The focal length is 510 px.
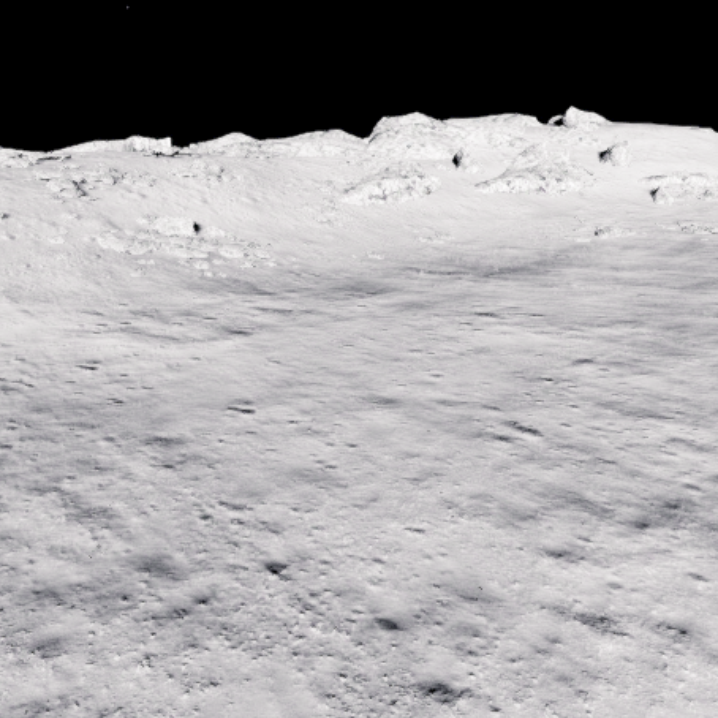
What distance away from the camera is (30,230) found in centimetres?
2807

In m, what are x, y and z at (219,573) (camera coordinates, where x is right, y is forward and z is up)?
(-2.54, 9.28, -3.80)

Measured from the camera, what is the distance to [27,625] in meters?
8.00

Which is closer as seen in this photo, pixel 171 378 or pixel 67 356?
pixel 171 378

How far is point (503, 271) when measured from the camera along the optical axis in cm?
3353

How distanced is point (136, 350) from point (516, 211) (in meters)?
40.8

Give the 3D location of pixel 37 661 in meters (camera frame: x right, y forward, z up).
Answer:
(-4.71, 7.47, -4.38)

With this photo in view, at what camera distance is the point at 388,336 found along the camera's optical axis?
2095 cm

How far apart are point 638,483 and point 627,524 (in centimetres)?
180

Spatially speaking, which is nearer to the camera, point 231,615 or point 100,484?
point 231,615

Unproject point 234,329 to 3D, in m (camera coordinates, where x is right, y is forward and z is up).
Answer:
(-5.31, 21.14, 1.31)

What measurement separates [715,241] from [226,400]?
4384cm

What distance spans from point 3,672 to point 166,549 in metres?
2.94

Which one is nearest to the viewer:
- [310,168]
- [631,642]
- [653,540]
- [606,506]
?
[631,642]

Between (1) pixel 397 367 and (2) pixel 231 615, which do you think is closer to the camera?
(2) pixel 231 615

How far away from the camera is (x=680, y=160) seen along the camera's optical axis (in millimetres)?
59696

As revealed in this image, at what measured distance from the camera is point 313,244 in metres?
36.3

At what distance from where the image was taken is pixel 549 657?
28.1 ft

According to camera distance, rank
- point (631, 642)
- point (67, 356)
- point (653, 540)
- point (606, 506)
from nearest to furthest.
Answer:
1. point (631, 642)
2. point (653, 540)
3. point (606, 506)
4. point (67, 356)

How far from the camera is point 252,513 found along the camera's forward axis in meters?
10.8

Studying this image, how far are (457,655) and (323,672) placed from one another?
2128 millimetres

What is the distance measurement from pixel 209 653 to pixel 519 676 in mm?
4685

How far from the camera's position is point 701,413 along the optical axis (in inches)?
640
